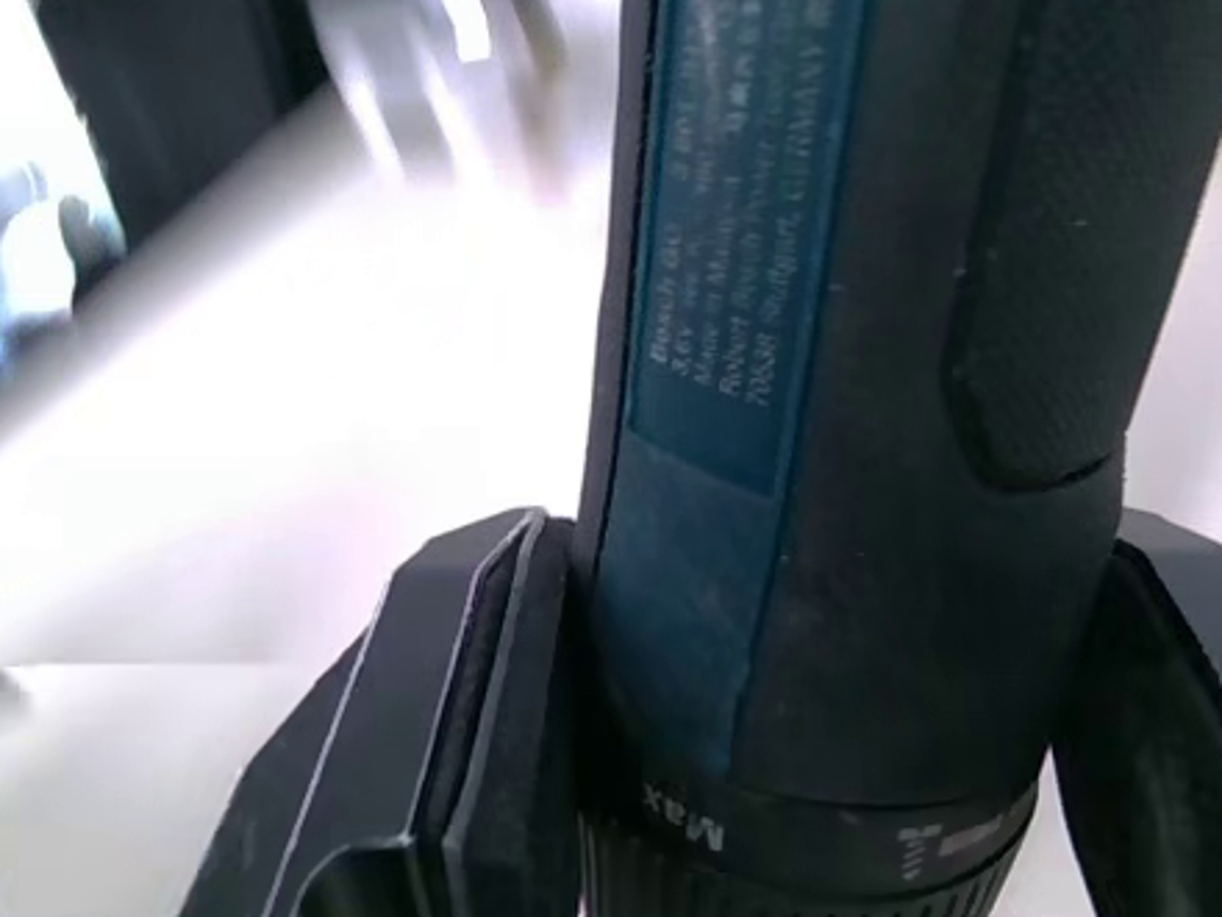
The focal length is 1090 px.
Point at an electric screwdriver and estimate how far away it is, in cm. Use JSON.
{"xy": [928, 81], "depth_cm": 5.4}
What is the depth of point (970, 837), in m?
0.074
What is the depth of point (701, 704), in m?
0.069
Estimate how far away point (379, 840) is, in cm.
5.6
